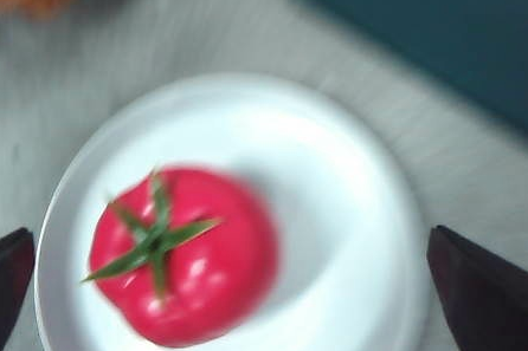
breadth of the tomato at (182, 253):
7.3 cm
